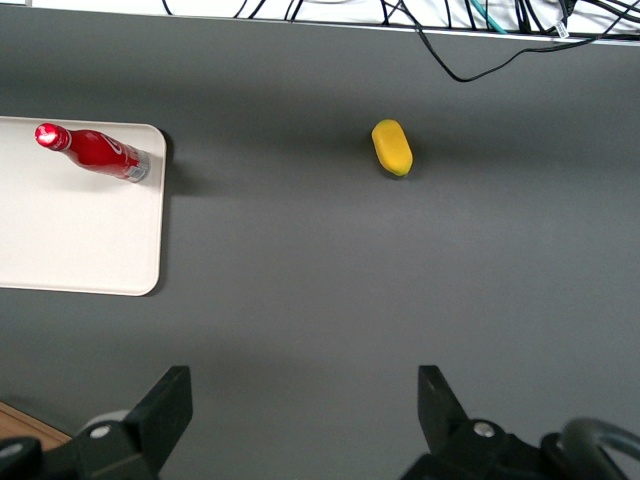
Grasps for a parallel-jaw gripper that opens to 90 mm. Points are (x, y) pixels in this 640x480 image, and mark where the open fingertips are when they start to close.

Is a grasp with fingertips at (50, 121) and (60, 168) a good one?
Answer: Yes

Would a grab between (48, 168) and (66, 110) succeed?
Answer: Yes

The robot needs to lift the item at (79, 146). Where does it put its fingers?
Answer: [[67, 112], [79, 169]]

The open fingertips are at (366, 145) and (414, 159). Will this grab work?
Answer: Yes

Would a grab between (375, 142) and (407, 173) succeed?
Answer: No

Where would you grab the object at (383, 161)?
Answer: [[375, 174], [404, 125]]

